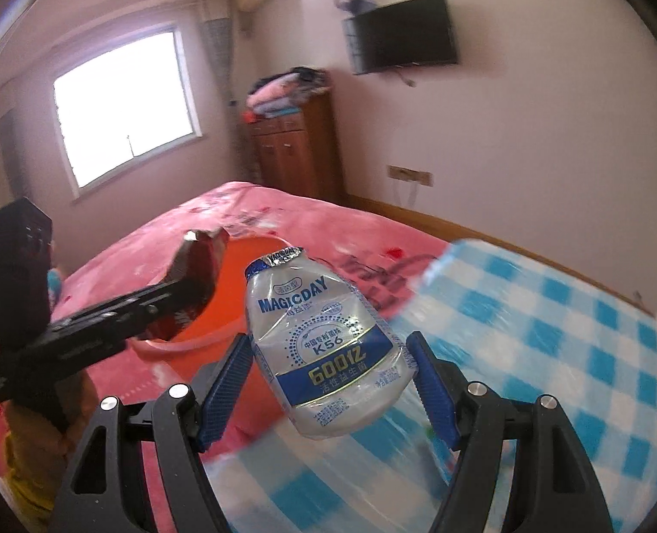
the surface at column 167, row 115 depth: 196.5 cm.
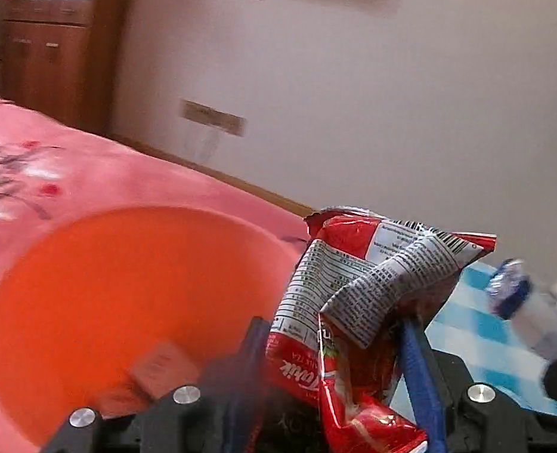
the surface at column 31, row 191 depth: 60.0 cm.
